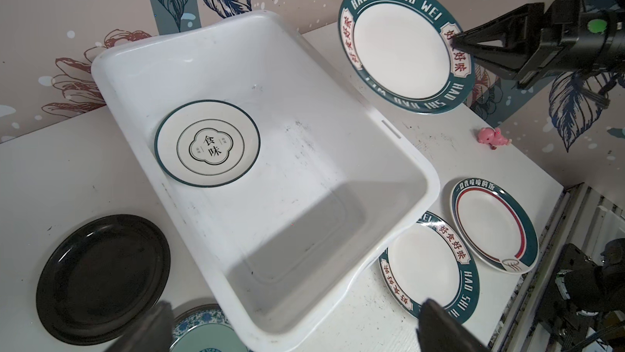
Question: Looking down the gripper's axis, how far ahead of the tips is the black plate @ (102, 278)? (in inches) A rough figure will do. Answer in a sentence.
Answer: In the pointing direction, the distance still to close between the jaws and the black plate @ (102, 278) is 7 inches.

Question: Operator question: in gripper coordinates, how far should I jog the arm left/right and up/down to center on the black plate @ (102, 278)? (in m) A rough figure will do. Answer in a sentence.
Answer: In gripper coordinates, pointing the fingers straight at the black plate @ (102, 278) calls for a shift of 0.25 metres to the left and 0.20 metres down.

